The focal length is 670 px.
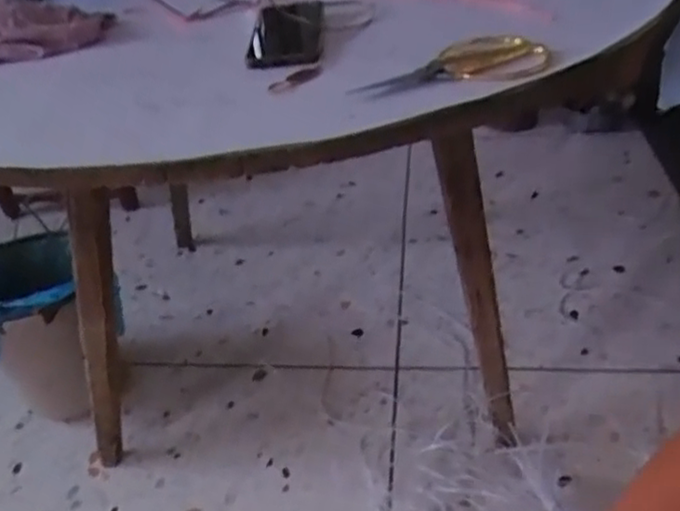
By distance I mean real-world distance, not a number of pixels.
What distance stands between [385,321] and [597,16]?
25.67 inches

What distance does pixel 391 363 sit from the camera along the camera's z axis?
1209 millimetres

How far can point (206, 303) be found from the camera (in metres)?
1.404

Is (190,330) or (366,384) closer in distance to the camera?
(366,384)

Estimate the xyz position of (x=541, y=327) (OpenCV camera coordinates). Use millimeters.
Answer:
(360, 128, 1214)

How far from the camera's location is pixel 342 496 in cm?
98.3

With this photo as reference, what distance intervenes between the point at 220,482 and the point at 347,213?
2.500ft

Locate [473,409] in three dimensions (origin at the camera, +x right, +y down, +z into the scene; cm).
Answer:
(20.9, 24.1, 106.2)

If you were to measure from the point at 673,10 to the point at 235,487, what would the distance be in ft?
2.775

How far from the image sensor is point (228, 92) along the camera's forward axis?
0.670 m

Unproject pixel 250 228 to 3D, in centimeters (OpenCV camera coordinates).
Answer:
(-22.4, -6.7, 168.3)

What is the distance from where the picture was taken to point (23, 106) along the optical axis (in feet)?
2.592

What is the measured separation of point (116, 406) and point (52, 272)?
1.038 feet

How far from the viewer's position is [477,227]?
0.865 metres

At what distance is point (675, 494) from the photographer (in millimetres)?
309

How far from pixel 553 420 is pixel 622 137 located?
37.91 inches

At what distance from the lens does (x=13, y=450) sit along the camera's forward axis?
1.171 m

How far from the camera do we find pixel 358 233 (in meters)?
1.592

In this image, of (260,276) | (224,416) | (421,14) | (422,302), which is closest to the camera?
(421,14)

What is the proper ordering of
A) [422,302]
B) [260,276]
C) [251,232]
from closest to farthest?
[422,302] → [260,276] → [251,232]

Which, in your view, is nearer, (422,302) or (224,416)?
(224,416)

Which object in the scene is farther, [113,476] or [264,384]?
[264,384]

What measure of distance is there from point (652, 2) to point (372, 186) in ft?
2.774
